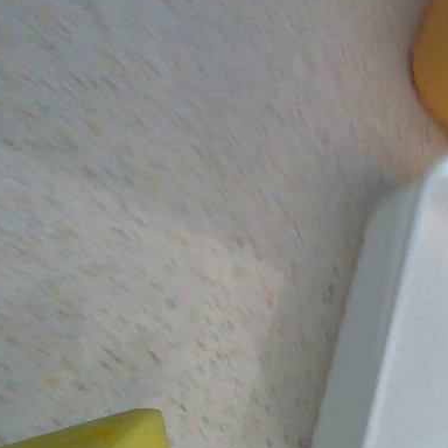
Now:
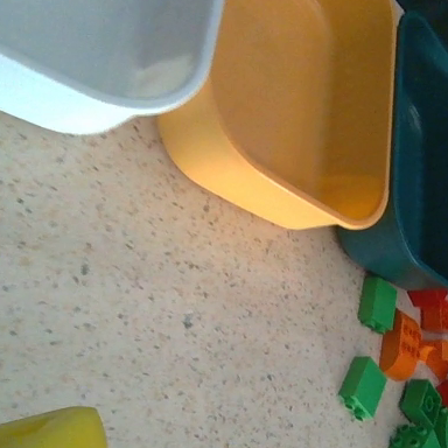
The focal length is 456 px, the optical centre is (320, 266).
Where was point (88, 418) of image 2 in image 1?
moved
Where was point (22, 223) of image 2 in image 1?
[296, 248]
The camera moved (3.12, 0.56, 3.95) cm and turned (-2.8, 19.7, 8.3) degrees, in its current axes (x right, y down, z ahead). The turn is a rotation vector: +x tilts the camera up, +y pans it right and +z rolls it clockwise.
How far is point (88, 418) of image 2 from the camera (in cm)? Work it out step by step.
In image 1: it moved, so can't triangulate
Depth by eye: about 8.8 cm
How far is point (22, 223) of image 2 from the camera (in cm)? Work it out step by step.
In image 1: (296, 248)
Lens distortion: small
With the camera's turn undone = (296, 248) rotated by (2.8, -19.7, -8.3) degrees = (125, 239)
Parallax in x = 125 - 22 = 103 px
Pixels from centre = 125 - 320 = -195 px
Depth = (focal length * move right - pixels from centre * move ahead) / parallax = (456 * 3.12 - (-195) * 3.95) / 103 = (1422.72 - (-770.25)) / 103 = 2192.97 / 103 = 21.3 cm
